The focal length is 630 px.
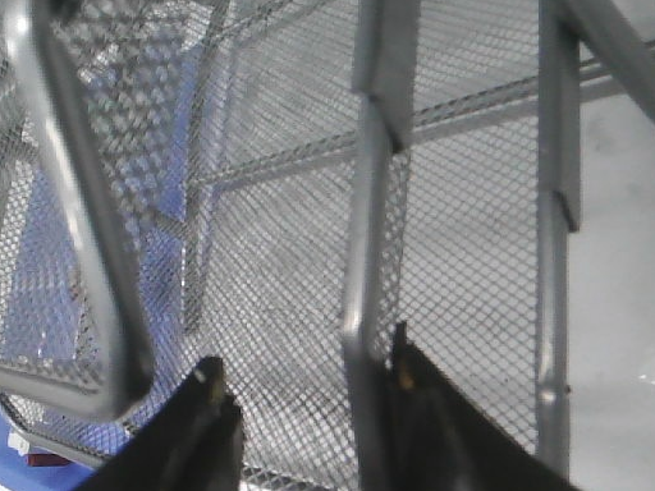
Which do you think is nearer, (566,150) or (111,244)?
(111,244)

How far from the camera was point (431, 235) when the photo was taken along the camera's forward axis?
25.6 cm

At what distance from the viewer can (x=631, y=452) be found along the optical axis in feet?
0.64

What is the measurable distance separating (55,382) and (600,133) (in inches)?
7.52

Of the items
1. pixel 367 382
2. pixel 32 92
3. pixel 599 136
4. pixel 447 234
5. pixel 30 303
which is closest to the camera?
pixel 32 92

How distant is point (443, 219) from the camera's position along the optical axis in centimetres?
25.4

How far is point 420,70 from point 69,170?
0.23m

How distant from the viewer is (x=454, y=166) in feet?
0.84

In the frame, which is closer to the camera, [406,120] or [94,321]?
[94,321]

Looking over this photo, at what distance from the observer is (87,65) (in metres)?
0.09

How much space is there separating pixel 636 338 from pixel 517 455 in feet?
0.46

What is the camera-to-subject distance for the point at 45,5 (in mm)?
73

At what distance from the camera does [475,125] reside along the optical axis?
0.830ft

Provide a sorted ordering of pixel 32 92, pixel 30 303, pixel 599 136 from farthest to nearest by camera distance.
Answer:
pixel 599 136, pixel 30 303, pixel 32 92

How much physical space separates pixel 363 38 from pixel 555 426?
9.3cm

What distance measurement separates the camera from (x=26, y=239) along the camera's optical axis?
0.16 metres

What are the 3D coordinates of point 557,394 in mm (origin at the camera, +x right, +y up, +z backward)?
(51, -33, -144)

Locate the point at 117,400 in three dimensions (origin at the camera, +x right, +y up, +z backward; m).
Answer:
(-0.029, -0.021, -0.086)

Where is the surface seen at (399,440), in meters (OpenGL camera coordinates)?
(0.011, -0.030, -0.098)

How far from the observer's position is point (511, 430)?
0.22 meters

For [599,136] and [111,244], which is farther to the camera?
[599,136]

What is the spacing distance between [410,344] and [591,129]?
146mm

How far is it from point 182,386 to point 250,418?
0.22 metres
